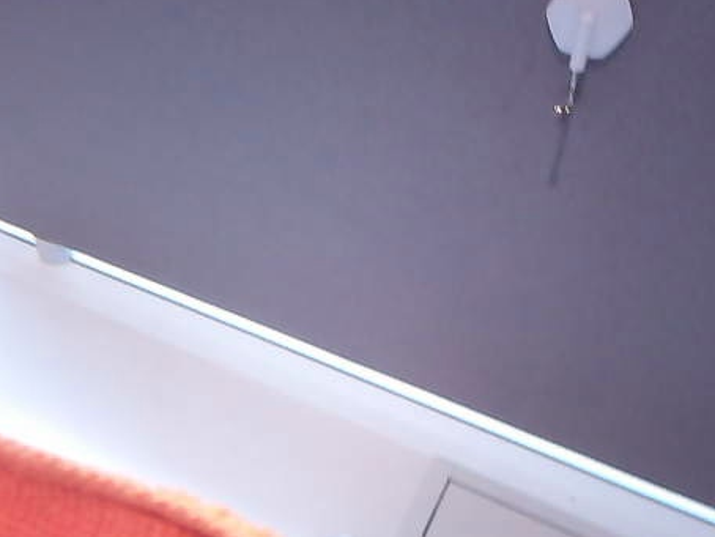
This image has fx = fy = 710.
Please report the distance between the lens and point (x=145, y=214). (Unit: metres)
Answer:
0.45 m
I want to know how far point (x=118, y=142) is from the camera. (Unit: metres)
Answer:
0.42 m
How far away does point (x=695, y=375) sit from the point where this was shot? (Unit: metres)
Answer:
0.34 m
